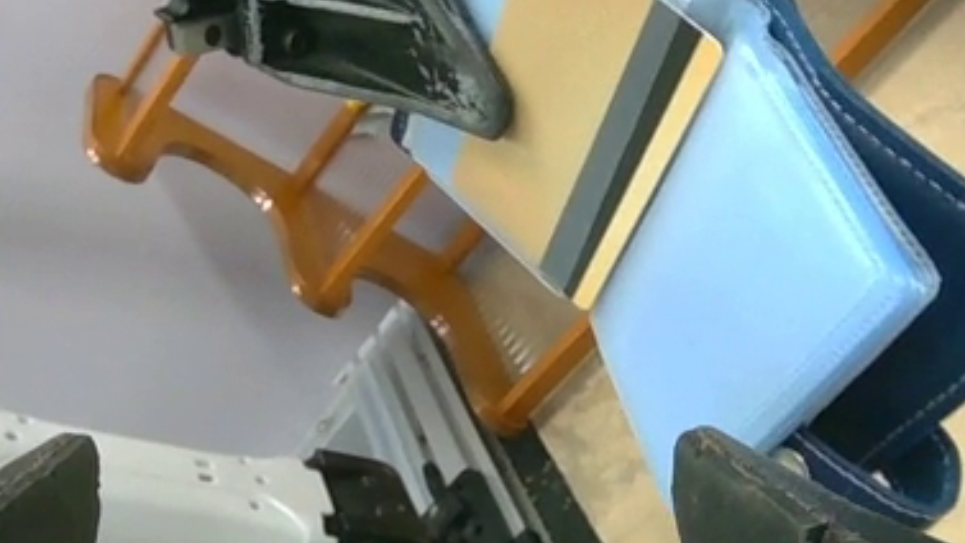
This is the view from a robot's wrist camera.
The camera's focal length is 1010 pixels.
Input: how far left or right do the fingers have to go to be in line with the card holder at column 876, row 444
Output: About 9.2cm right, I think.
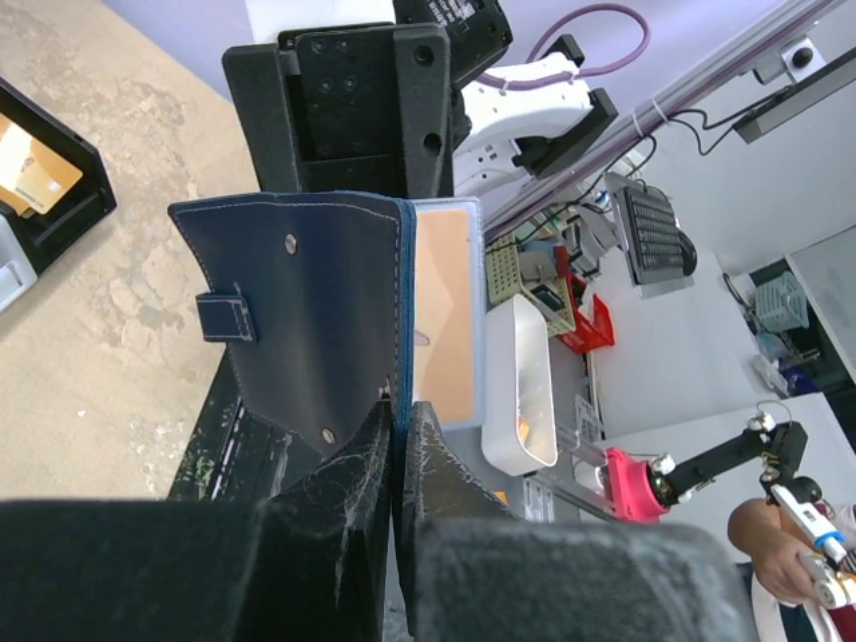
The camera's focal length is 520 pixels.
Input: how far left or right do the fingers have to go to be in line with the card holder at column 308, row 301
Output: About 3.2cm left, I think.
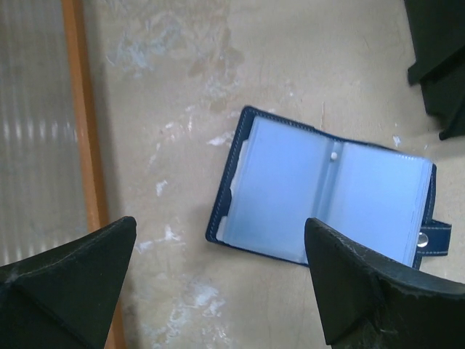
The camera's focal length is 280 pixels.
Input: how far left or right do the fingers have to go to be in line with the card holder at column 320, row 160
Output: About 7.3cm right, I think.
